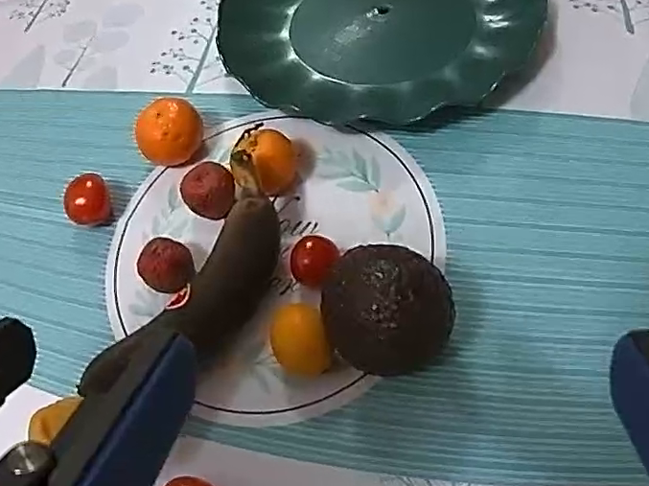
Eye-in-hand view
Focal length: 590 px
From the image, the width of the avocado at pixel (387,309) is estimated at 59 millimetres.
